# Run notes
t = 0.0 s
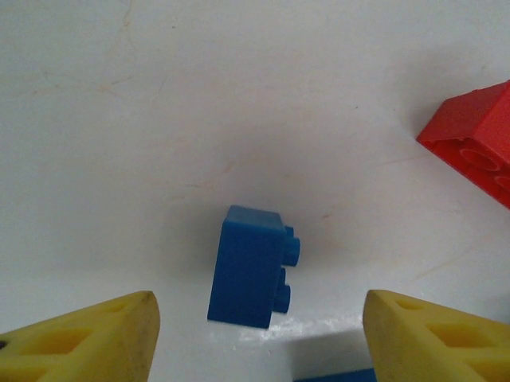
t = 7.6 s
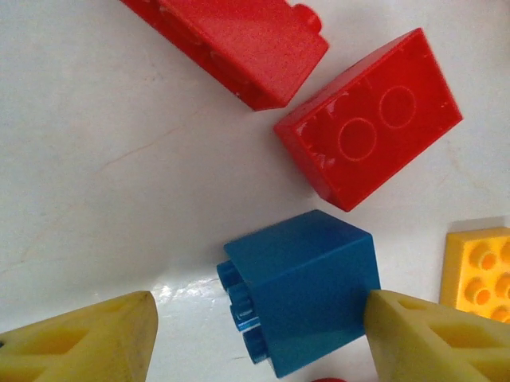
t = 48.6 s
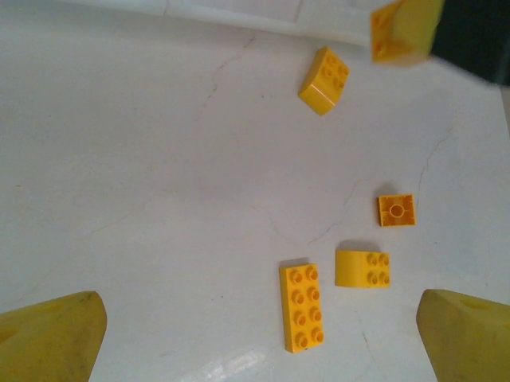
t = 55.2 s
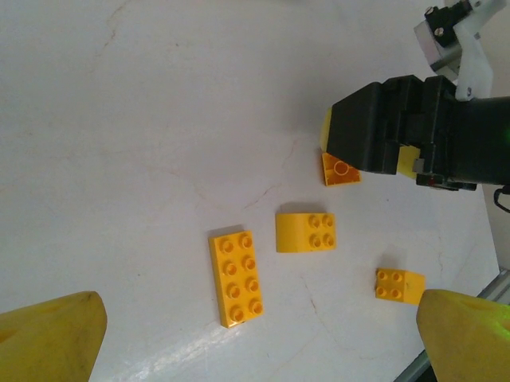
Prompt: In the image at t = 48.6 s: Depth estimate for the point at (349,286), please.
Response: about 0.272 meters

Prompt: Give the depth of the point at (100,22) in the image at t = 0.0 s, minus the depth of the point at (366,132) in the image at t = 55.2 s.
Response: -0.093 meters

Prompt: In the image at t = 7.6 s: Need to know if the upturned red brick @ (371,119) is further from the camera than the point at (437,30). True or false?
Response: false

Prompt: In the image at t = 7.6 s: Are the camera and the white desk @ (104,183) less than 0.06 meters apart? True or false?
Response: false

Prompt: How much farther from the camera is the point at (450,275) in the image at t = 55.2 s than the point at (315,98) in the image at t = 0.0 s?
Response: 0.313 meters

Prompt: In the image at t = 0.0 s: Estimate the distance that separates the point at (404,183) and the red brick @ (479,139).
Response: about 0.035 meters

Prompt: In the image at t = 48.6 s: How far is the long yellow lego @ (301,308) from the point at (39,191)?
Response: about 0.194 meters

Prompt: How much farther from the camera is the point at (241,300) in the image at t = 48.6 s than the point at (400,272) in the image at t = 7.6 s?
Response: 0.095 meters

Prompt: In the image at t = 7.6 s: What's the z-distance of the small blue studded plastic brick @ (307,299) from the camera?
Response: about 0.086 meters

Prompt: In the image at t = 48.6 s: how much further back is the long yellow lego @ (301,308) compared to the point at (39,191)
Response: about 0.070 meters

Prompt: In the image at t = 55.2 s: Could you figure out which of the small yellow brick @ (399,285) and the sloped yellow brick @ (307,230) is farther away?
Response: the small yellow brick

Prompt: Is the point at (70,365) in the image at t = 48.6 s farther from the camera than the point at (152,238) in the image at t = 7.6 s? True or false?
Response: false

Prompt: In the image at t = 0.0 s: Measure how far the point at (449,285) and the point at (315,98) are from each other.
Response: about 0.092 meters

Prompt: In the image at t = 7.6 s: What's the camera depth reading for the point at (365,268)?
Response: about 0.090 meters

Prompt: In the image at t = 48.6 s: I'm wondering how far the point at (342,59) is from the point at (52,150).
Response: about 0.280 meters

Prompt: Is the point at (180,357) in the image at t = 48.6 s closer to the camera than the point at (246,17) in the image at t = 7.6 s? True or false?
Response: false

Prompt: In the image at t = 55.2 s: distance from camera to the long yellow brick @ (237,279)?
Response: about 0.223 meters

